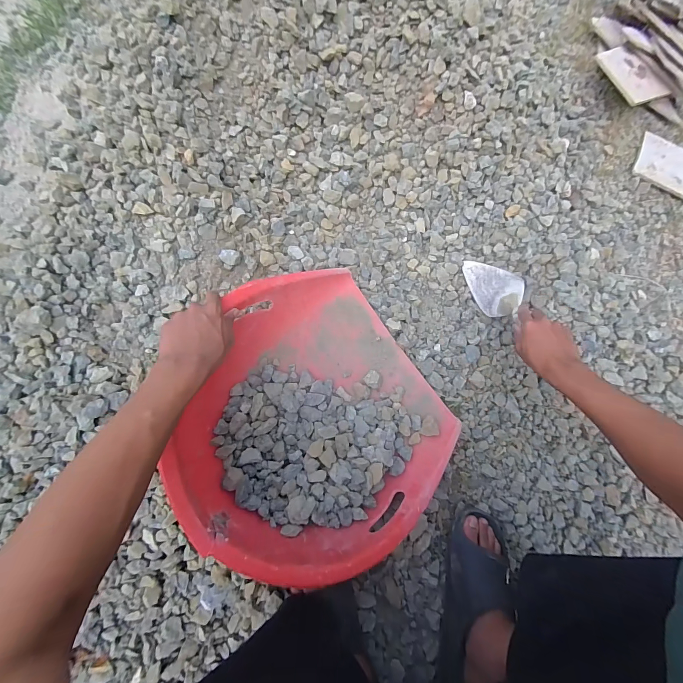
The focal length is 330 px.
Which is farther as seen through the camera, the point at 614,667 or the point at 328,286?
the point at 328,286

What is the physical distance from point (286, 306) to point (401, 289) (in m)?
0.254

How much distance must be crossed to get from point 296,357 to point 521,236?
0.532m

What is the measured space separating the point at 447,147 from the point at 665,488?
66.7 cm

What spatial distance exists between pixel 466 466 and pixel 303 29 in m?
0.902

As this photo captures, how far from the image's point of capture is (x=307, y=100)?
2.200 feet

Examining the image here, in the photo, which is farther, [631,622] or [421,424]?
[421,424]

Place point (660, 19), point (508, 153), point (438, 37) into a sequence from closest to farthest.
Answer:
point (438, 37) → point (508, 153) → point (660, 19)

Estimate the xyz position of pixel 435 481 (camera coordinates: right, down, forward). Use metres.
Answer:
(0.151, 0.226, 0.526)

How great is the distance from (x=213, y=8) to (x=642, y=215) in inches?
40.46

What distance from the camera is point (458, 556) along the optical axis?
0.534 metres

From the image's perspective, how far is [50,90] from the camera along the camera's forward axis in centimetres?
74.5

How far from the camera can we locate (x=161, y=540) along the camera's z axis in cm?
49.7

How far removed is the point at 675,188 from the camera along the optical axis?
0.815 meters

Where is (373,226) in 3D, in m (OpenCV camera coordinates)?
(0.070, -0.252, 0.732)

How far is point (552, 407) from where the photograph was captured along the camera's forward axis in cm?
66.9

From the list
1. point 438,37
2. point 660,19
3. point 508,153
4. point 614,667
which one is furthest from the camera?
point 660,19

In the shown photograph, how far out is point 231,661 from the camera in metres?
0.301

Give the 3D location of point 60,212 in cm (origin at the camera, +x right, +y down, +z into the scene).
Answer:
(-55.2, -25.2, 65.9)

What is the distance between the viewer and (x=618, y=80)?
2.548ft

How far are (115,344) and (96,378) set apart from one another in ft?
0.220

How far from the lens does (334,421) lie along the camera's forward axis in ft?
1.841

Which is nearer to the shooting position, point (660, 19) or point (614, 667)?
point (614, 667)
